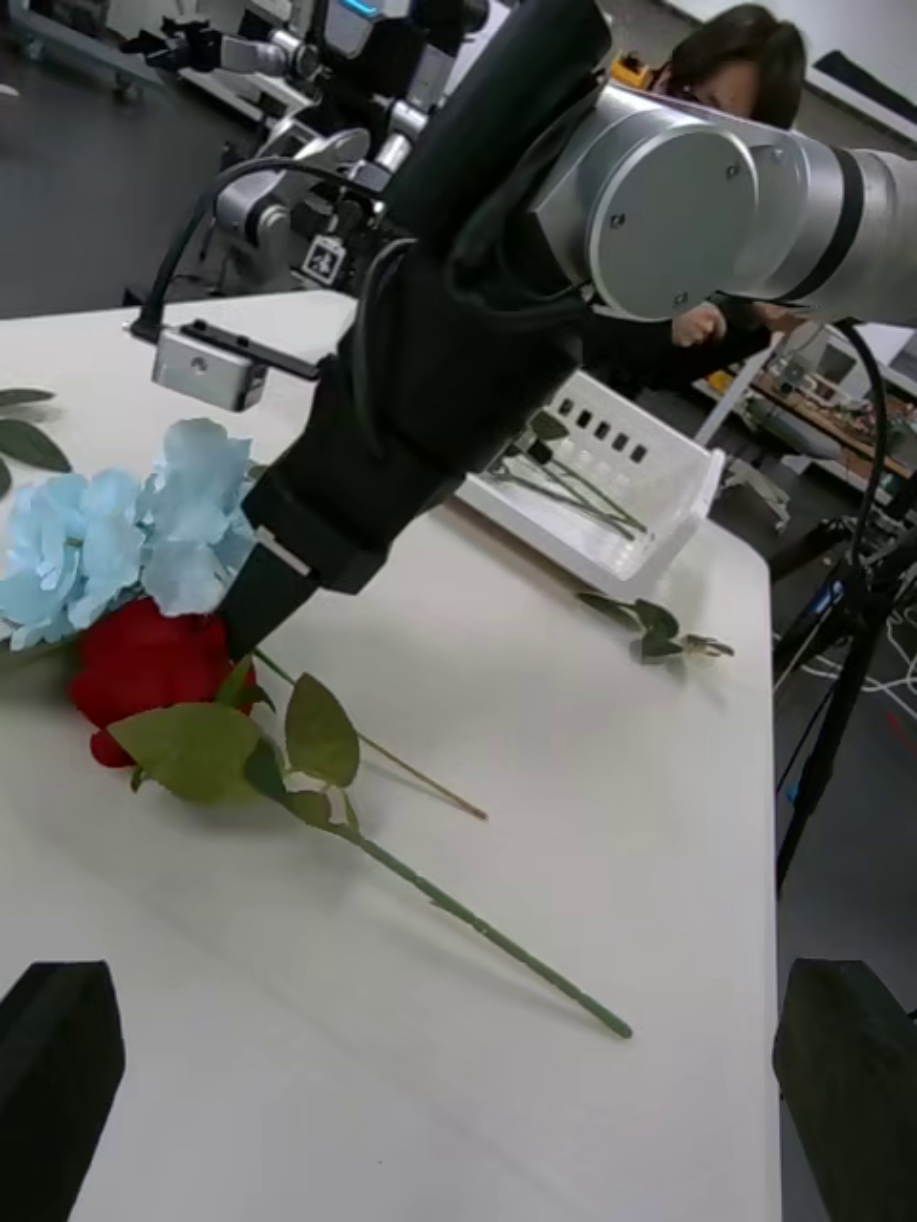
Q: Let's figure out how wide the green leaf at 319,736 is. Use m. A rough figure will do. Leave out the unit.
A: 0.03
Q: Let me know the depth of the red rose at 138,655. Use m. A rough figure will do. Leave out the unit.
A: 0.32
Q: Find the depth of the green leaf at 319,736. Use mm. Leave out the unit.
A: 343
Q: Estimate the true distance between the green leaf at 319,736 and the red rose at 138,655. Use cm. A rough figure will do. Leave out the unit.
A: 9
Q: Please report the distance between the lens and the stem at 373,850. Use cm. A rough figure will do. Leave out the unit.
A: 36
